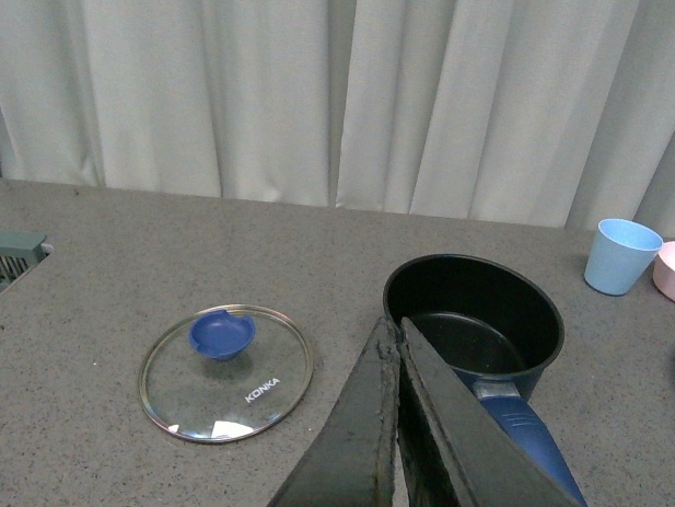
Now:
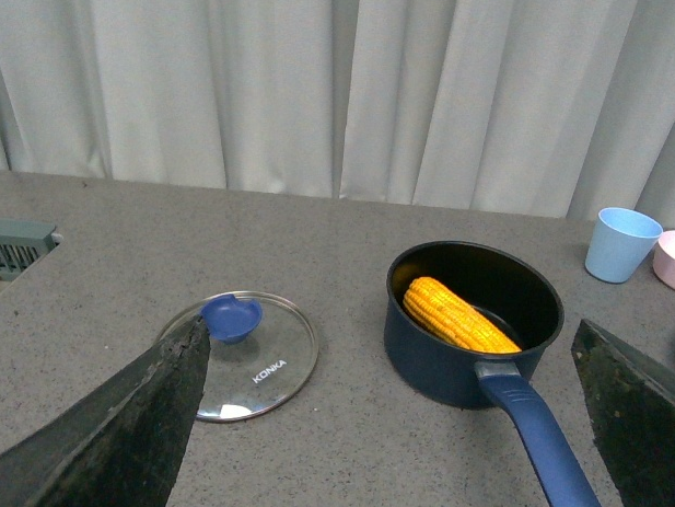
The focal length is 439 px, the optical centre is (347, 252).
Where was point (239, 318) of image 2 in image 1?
[231, 334]
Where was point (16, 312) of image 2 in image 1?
[3, 327]
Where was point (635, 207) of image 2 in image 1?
[634, 217]
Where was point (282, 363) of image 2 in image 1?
[276, 381]
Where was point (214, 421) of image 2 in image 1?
[205, 442]
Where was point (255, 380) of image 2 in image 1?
[247, 399]
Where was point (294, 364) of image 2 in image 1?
[288, 381]
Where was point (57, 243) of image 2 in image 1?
[47, 254]
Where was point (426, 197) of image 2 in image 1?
[423, 206]
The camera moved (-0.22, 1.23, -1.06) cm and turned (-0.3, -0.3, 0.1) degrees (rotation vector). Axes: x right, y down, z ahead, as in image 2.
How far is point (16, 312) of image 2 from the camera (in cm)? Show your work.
Match in image 1: (3, 327)
Lens distortion: small
Without the rotation = (3, 327) rotated by (0.3, 0.3, -0.1) degrees = (7, 325)
Parallax in y = 325 - 312 = 13 px
Pixels from centre = 325 - 252 = 73 px
Depth = (focal length · move down - pixels from centre · move ahead) / parallax = (439 · 1.23 - 73 · (-1.06)) / 13 = (539.97 - (-77.38)) / 13 = 617.35 / 13 = 47.5 cm
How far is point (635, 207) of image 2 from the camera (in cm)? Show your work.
Match in image 1: (634, 217)
Lens distortion: small
Without the rotation = (634, 217) rotated by (0.3, 0.3, -0.1) degrees = (637, 214)
Parallax in y = 214 - 207 = 7 px, too small to triangulate
Depth ≈ 73.6 cm
